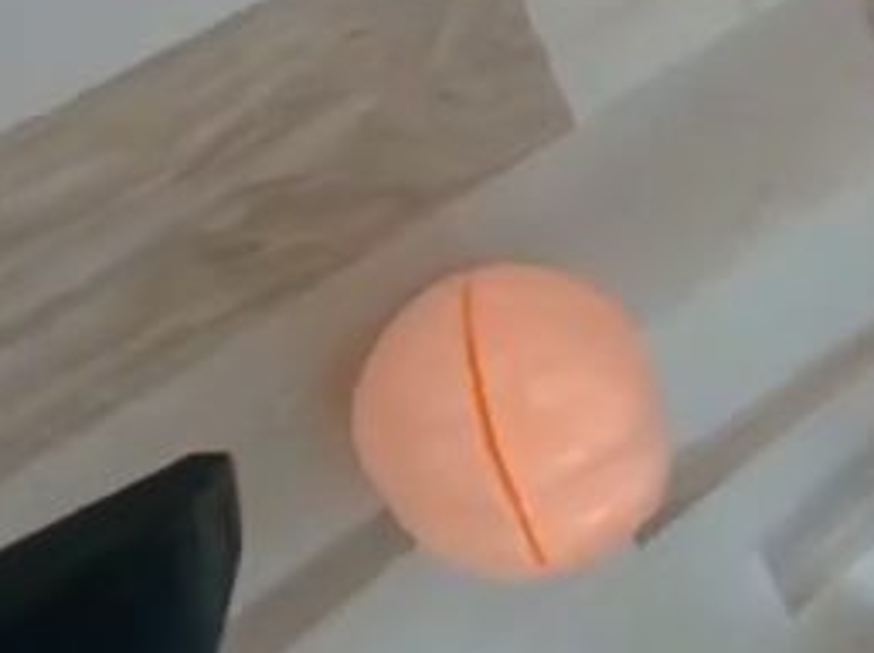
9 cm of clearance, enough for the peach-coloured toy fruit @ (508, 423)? yes
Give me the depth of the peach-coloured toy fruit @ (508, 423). 16.5 cm
